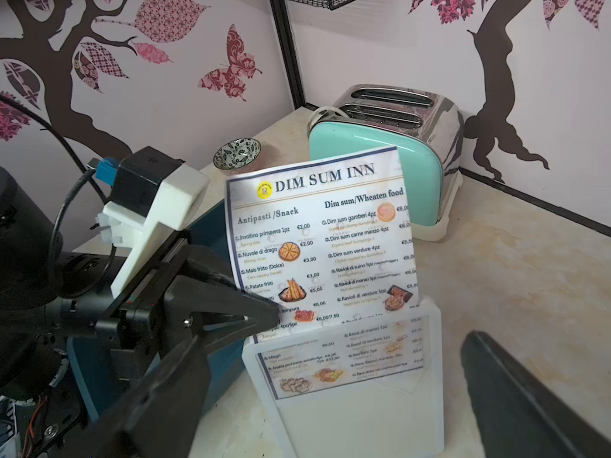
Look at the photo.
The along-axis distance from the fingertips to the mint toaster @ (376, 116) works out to 17 inches.
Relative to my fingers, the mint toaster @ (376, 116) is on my right.
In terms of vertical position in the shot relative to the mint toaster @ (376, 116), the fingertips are further down.
